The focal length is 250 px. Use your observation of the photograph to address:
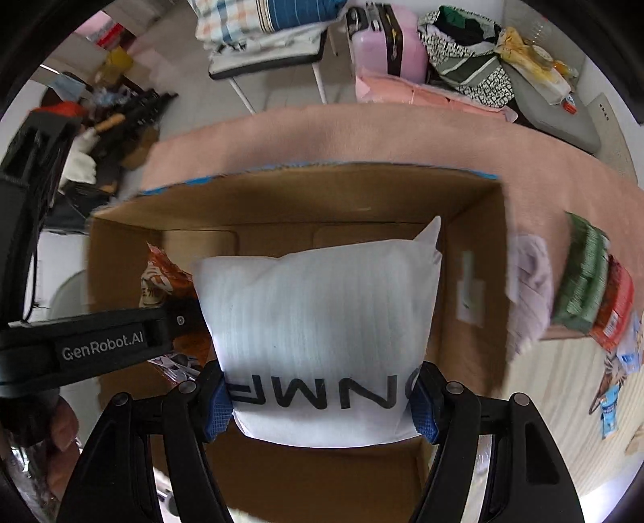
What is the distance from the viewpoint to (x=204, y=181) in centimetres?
12.9

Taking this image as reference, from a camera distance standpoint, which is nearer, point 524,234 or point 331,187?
point 331,187

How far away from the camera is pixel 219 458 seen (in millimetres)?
186

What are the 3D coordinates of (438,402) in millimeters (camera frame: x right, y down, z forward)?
(39, 43, 67)

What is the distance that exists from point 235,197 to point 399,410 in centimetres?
15.7

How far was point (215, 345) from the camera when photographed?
0.298ft

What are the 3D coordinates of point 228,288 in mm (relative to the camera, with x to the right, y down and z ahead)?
(-37, 6, 95)

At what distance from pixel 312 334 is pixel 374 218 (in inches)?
5.36

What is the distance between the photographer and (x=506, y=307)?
3.85 inches

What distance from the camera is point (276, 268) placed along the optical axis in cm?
9.6

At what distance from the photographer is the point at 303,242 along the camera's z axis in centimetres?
22.6

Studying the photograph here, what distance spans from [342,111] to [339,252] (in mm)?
210

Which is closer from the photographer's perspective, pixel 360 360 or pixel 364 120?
pixel 360 360

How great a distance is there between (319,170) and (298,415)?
11.4 cm

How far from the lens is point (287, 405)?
87 millimetres

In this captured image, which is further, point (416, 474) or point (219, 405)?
point (416, 474)

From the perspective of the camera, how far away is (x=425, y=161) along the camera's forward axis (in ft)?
0.675

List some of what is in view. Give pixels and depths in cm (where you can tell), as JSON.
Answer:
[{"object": "white padded pouch", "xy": [322, 314], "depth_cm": 8.7}, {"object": "snack bag", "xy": [161, 278], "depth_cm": 12.5}, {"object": "chair", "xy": [266, 64], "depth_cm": 58.3}, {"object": "pink suitcase", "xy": [387, 48]}, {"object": "pale purple cloth", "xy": [531, 290], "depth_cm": 15.7}]
